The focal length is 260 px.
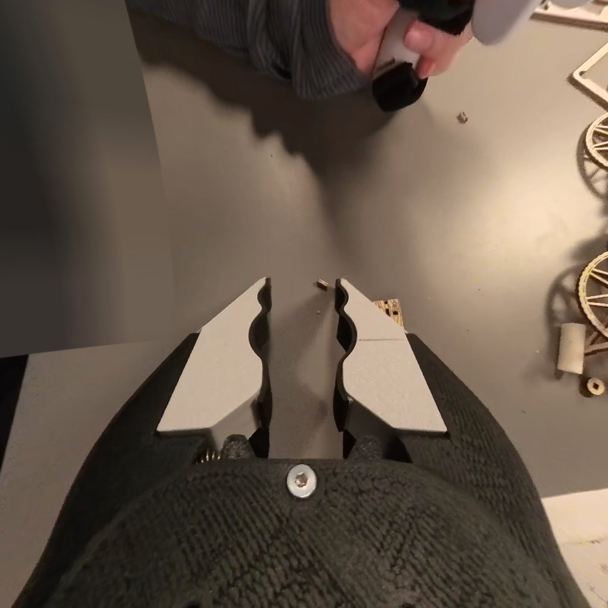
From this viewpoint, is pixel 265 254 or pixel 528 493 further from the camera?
pixel 265 254

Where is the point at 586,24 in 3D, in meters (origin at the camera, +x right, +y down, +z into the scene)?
(0.217, -0.215, 0.196)

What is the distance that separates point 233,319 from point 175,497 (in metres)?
0.062

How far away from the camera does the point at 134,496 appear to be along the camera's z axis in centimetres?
5.1

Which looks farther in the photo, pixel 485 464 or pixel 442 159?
pixel 442 159

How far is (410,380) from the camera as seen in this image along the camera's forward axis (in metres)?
0.076

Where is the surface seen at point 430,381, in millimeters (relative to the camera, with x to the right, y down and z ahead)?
(37, 23, 75)

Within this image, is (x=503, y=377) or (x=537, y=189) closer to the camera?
(x=503, y=377)

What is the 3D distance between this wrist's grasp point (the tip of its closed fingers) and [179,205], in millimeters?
98

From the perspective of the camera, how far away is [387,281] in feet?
0.519

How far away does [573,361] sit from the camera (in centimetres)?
13.9

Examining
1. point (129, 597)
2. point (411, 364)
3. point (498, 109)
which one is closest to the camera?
point (129, 597)

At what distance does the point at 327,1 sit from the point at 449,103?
0.348 feet

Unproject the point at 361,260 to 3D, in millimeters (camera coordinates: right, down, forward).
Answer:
(36, -28, 161)

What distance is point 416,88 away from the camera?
0.162 meters

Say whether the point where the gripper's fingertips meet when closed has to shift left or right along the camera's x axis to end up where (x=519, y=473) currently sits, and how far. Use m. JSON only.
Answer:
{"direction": "right", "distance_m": 0.047}

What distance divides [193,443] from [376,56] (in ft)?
0.741

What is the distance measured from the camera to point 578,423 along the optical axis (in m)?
0.141

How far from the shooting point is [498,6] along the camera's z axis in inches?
3.61

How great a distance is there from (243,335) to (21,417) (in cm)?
15.4

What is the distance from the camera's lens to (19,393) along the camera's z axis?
0.151m

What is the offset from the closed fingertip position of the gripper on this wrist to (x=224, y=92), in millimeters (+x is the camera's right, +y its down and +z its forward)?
(-58, -141, 33)

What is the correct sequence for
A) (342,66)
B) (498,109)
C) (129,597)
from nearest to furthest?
(129,597) → (342,66) → (498,109)

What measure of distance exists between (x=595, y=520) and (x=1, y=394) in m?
0.326

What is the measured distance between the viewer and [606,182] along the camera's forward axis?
0.170 meters

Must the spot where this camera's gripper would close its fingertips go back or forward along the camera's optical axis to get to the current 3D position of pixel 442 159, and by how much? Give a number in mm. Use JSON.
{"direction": "forward", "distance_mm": 22}

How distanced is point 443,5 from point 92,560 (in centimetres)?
20.6
